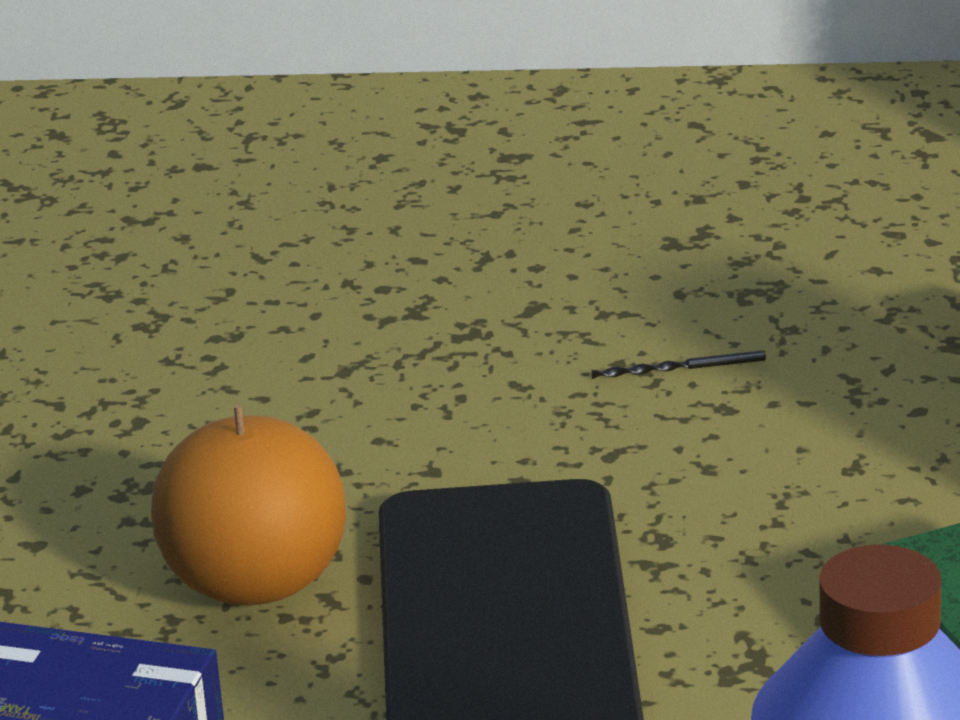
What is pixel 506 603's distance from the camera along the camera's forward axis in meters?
1.076

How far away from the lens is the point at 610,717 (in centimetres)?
102.0

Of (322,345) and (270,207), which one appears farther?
(270,207)

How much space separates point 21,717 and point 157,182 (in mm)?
413

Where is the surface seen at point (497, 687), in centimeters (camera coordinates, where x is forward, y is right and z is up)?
(103.7, 0.5, -10.0)

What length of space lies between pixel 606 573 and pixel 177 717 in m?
0.168

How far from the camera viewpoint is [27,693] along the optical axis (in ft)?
3.267

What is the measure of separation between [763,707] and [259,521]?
246 millimetres

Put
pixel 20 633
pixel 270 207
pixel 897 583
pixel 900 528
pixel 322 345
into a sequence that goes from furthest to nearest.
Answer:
1. pixel 270 207
2. pixel 322 345
3. pixel 900 528
4. pixel 20 633
5. pixel 897 583

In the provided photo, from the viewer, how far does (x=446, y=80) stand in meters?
1.427

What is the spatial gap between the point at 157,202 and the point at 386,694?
1.184 feet

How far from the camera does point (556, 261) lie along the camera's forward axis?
1.285 m

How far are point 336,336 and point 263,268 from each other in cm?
6.2

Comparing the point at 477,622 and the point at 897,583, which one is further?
the point at 477,622

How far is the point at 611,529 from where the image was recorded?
1109mm

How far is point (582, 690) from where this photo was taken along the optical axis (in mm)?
1033

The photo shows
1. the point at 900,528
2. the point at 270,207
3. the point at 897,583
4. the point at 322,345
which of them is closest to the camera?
the point at 897,583

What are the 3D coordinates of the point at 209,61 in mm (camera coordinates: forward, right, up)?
(1439, -115, 126)

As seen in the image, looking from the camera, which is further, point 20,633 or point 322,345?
point 322,345

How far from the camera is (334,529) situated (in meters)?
1.081

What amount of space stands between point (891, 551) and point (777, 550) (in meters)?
0.255

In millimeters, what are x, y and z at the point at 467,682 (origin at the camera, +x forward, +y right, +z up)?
(1040, -4, -99)

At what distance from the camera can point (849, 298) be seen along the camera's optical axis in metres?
1.249
